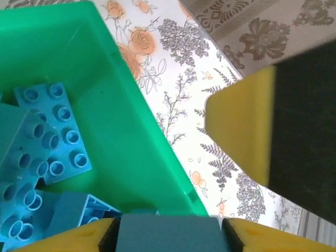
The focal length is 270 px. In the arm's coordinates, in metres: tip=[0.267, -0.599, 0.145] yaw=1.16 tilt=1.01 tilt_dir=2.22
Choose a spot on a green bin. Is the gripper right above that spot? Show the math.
Green bin: at (143, 138)
Going straight down, the gripper lands at: (171, 230)
Offset right in the picture ≈ 0.016 m (measured parallel to the ground, though from here the point appears left of the landing spot)
Offset up in the picture ≈ 0.051 m
Picture right, in the arm's axes = (cos(yaw), sin(yaw)) = (cos(1.16), sin(1.16)) = (0.399, 0.917)
Picture up, in the arm's axes = (-sin(yaw), cos(yaw)) = (-0.917, 0.399)
Move = offset right · picture right + offset up · picture up = 0.016 · (0.399, 0.917) + 0.051 · (-0.917, 0.399) = (-0.040, 0.035) m
Target = tip + move = (0.267, -0.599) + (-0.040, 0.035) = (0.227, -0.564) m
Length of the move = √((-0.040)² + 0.035²) = 0.053 m
Lined up (within 0.02 m)? 0.053 ≥ 0.02, so no
